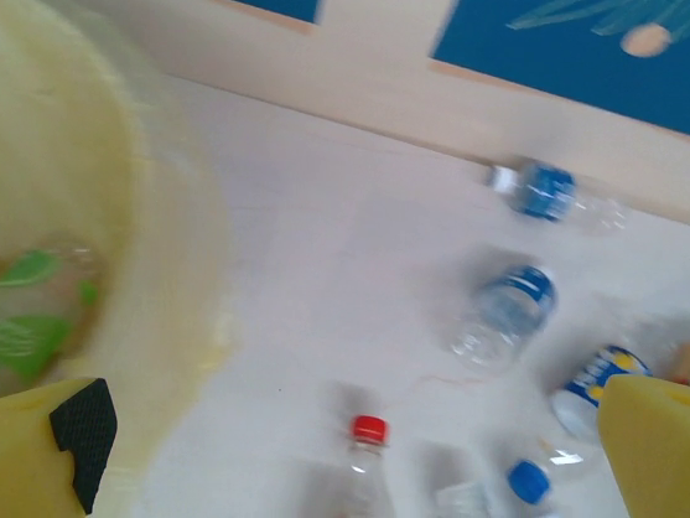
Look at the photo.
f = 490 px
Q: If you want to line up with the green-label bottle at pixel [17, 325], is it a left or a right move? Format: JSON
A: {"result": "left"}
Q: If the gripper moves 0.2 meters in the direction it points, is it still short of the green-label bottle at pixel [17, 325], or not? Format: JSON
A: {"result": false}
